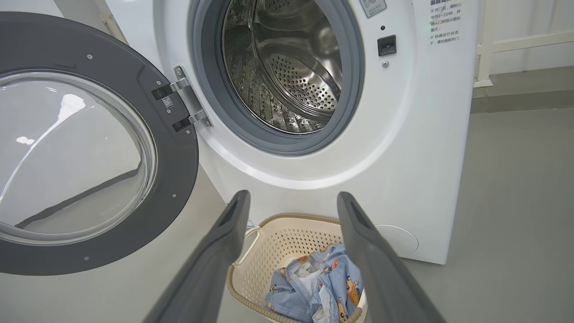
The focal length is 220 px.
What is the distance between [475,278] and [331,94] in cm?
56.6

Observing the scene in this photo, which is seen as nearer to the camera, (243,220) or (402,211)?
(243,220)

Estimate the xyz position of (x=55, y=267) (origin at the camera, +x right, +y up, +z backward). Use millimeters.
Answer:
(-465, -212, -426)

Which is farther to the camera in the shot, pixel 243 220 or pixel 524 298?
pixel 524 298

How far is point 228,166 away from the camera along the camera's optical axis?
564mm

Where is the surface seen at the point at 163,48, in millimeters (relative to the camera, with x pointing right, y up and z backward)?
(-242, 226, -433)

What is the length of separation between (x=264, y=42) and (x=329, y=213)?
1.700 feet

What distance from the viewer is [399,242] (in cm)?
45.7

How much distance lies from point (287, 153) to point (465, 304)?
0.441 meters

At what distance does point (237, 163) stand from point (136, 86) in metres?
0.256

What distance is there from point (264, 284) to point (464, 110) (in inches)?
20.28

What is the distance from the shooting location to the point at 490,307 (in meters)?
0.379

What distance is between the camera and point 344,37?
0.952ft

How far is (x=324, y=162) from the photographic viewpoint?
0.444 metres

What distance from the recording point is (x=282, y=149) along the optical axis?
1.548 feet

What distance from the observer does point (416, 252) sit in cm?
45.7

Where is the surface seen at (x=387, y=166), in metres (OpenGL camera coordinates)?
(0.167, -0.007, -0.364)

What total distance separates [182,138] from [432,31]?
46.1 centimetres

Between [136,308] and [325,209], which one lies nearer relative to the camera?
[325,209]

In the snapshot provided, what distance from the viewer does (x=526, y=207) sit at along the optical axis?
50.4 cm

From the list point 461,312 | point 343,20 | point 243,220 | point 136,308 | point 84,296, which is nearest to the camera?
point 243,220

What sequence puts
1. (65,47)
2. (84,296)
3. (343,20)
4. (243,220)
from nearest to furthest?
(243,220) → (343,20) → (65,47) → (84,296)

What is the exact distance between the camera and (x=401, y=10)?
9.74 inches
